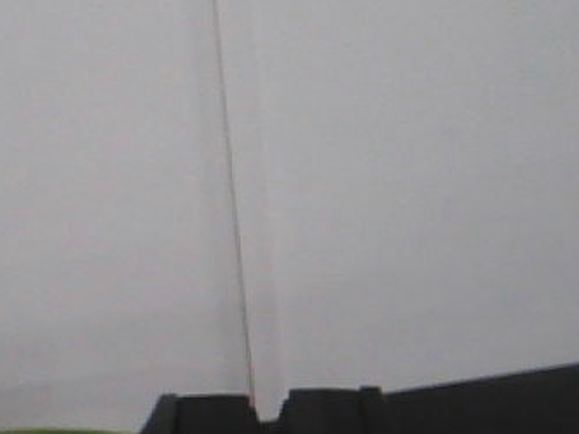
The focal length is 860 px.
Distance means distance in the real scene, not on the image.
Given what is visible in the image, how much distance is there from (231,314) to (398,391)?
0.182 m

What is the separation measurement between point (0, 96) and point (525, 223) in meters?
0.454

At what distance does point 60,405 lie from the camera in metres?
0.732

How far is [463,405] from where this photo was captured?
767mm

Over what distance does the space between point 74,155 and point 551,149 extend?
40.2cm

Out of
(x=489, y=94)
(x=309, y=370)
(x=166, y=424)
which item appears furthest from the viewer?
(x=309, y=370)

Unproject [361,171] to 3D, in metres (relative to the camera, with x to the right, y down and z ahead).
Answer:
(0.060, -0.038, 0.719)

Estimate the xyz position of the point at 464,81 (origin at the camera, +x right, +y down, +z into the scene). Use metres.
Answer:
(0.144, -0.112, 0.714)

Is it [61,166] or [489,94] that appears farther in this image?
[489,94]

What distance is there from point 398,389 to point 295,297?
5.62 inches

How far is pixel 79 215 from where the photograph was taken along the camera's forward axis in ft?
2.236

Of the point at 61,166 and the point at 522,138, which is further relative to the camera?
the point at 522,138

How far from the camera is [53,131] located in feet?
2.157

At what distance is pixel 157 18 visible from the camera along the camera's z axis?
0.648 meters

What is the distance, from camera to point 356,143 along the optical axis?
2.334 feet

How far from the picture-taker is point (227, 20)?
658mm

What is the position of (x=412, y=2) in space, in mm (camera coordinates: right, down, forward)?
(97, -169, 686)

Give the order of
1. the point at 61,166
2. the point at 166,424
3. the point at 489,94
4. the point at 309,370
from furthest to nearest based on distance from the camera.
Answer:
the point at 309,370
the point at 489,94
the point at 61,166
the point at 166,424

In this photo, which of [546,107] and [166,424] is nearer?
[166,424]

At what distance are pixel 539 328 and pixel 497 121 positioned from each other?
20.8 cm

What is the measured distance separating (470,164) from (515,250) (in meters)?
0.095

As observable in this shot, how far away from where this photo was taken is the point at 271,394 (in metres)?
0.765

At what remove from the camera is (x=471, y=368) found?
805 mm
